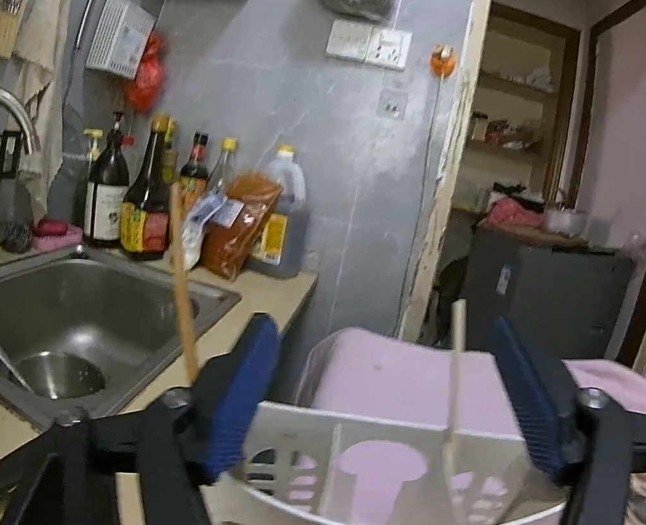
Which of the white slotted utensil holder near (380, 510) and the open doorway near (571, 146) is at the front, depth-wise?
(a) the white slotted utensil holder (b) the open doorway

(a)

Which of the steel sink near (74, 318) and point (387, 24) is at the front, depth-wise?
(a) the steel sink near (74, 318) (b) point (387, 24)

(a)

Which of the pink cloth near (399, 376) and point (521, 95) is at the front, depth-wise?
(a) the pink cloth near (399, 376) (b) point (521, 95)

(a)

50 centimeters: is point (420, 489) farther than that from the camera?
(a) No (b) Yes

(a)

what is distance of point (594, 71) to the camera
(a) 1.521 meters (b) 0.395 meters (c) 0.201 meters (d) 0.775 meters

(a)

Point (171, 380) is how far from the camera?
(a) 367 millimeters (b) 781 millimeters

(a)

